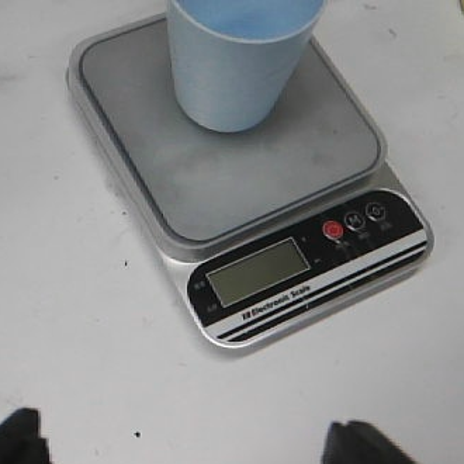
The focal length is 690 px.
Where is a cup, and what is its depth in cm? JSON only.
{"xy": [236, 49], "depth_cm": 30.3}
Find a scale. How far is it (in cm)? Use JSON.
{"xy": [280, 221], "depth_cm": 37.4}
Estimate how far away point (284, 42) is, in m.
0.302
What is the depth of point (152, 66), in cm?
39.0
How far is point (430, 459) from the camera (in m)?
0.359
